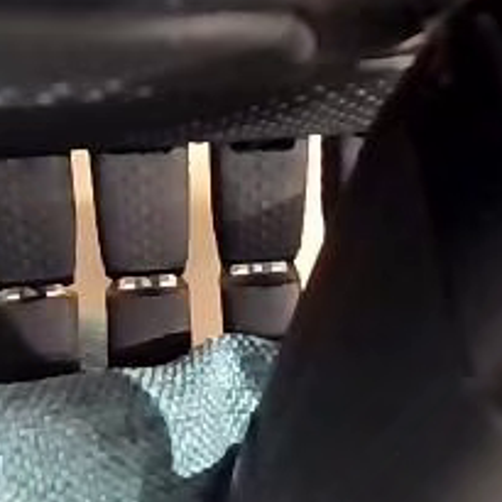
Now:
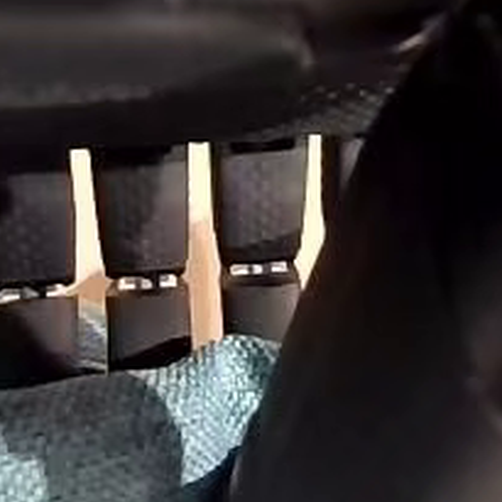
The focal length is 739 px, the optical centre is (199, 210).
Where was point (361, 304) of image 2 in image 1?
on the gripper
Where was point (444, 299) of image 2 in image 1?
on the gripper
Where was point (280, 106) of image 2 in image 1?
on the gripper
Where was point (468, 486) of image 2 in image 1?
on the gripper
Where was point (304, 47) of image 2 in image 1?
on the gripper
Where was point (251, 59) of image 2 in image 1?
on the gripper
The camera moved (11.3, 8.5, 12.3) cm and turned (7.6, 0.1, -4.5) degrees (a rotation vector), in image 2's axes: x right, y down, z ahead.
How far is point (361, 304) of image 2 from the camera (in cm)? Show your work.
Same point in image 1: it moves with the camera, so can't triangulate
Estimated depth ≈ 6.5 cm
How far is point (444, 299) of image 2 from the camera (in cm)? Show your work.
Same point in image 1: it moves with the camera, so can't triangulate
Estimated depth ≈ 5.6 cm
